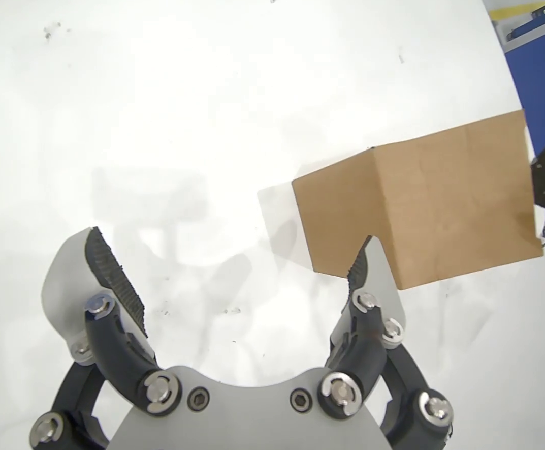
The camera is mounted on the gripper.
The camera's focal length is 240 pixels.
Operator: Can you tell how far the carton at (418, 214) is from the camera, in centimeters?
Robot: 13.8 cm
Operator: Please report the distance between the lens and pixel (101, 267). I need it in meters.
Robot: 0.079 m
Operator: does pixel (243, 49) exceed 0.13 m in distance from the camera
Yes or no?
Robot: yes
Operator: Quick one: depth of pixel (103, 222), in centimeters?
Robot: 13.9 cm
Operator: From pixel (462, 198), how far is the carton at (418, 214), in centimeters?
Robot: 2.5 cm
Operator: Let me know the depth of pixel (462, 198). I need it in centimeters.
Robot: 13.7 cm
